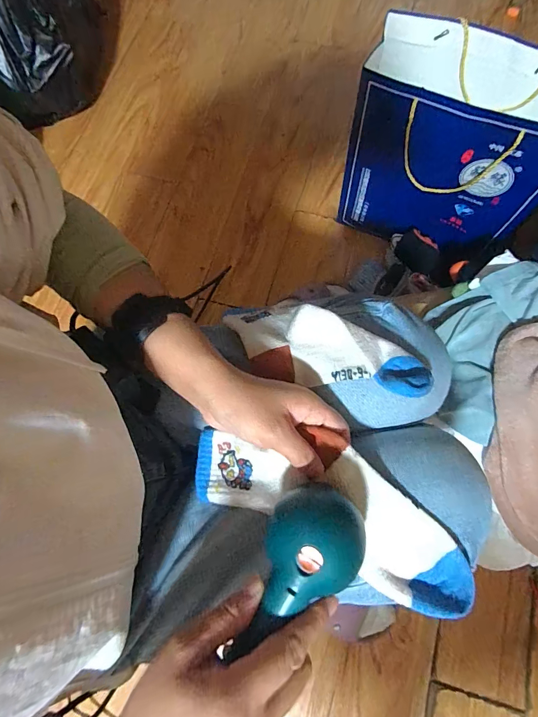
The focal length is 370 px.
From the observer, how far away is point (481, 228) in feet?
2.072

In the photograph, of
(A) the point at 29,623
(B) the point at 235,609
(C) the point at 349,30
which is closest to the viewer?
(A) the point at 29,623

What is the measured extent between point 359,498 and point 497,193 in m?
0.550

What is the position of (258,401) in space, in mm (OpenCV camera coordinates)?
(-7, 31, 282)

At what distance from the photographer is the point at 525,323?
0.463 metres

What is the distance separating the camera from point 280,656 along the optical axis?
22.0 centimetres

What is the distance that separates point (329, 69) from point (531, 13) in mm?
614

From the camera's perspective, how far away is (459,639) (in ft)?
2.016

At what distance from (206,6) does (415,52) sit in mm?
846

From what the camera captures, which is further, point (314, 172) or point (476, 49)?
point (314, 172)

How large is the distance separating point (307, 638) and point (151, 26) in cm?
136.3

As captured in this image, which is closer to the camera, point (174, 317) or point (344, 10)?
point (174, 317)

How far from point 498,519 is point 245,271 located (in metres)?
0.632

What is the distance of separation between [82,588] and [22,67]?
105.8 centimetres

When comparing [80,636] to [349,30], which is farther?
[349,30]

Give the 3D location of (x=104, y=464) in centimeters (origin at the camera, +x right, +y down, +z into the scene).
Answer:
(-10.9, 6.9, 25.8)

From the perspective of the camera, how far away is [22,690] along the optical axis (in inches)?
7.49

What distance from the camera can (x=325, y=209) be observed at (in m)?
0.820

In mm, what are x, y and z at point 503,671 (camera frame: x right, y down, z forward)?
(379, 498, 597)

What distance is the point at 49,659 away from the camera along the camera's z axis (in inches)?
7.94

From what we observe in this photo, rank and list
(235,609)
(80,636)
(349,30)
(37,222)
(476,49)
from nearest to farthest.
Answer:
(80,636), (235,609), (37,222), (476,49), (349,30)

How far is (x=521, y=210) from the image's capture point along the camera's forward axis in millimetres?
565

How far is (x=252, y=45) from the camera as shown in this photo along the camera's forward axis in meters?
0.943
